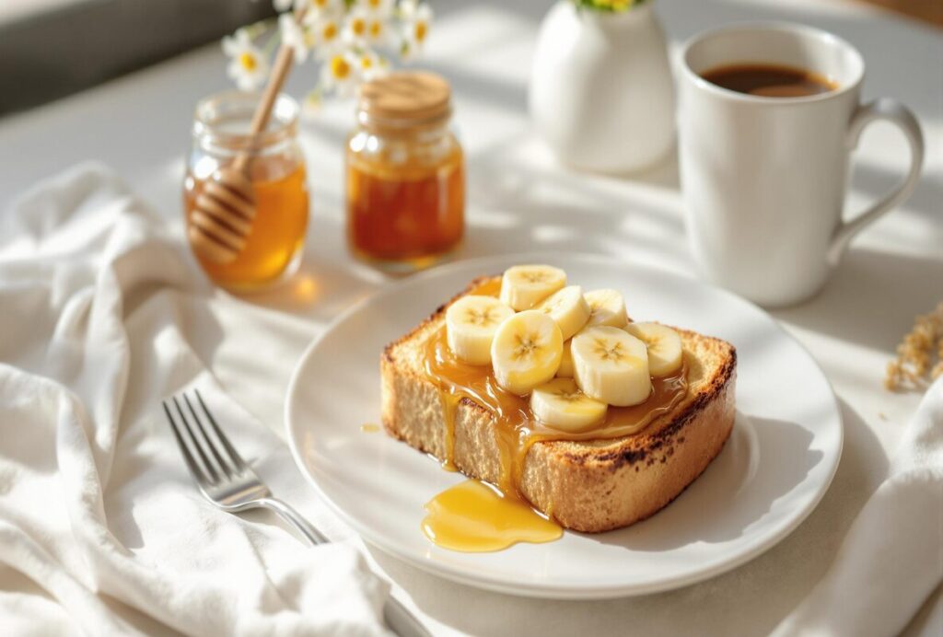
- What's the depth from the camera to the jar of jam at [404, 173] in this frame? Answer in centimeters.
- 79.0 cm.
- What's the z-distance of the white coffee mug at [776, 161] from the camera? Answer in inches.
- 29.4 in.
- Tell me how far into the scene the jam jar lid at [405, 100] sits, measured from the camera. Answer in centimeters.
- 78.8 cm.
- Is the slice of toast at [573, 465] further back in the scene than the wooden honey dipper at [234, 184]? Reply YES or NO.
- NO.
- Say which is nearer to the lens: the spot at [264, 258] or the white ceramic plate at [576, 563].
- The white ceramic plate at [576, 563].
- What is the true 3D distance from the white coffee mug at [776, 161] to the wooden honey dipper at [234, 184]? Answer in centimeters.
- 25.0 cm.
